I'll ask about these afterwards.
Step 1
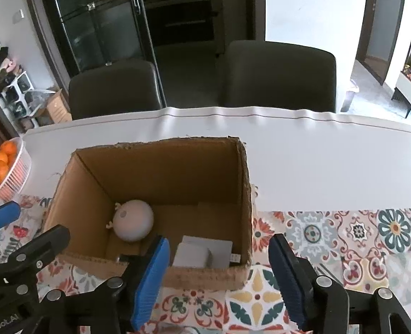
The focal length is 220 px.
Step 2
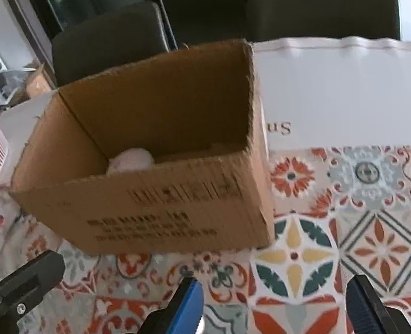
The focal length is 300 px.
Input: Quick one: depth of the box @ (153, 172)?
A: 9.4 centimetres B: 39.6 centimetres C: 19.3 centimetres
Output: C
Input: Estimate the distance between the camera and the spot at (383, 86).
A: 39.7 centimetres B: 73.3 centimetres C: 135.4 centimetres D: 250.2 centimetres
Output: A
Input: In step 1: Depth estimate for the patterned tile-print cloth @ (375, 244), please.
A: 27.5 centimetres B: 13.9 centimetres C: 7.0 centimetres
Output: A
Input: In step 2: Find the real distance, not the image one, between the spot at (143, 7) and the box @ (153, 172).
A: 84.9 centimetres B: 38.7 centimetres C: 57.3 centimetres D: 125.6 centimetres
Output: C
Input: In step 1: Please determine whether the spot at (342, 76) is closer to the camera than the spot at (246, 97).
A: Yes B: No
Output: B
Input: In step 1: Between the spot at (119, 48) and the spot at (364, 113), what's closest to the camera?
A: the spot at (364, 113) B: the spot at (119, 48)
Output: B
